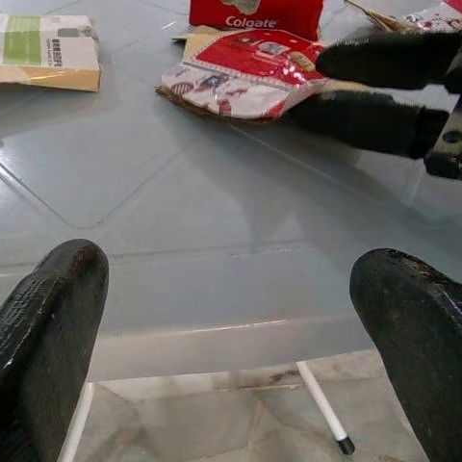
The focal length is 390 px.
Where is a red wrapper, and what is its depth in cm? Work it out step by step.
Position in the image: (297, 16)
Endpoints: (190, 20), (319, 20)
Span in the image = 319 - 190 = 129 px
Actual span: about 10.8 cm
Distance = focal length * actual span / span in the image = 390 * 10.8 / 129 = 32.7 cm
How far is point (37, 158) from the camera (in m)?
0.20
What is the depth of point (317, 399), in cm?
80.6
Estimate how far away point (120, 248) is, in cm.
16.1
